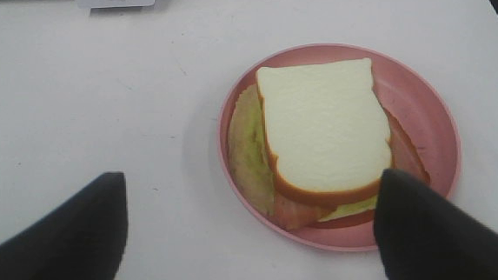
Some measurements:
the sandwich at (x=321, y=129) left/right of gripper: right
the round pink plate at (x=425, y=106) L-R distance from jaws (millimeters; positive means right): +170
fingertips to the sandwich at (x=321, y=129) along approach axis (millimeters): 219
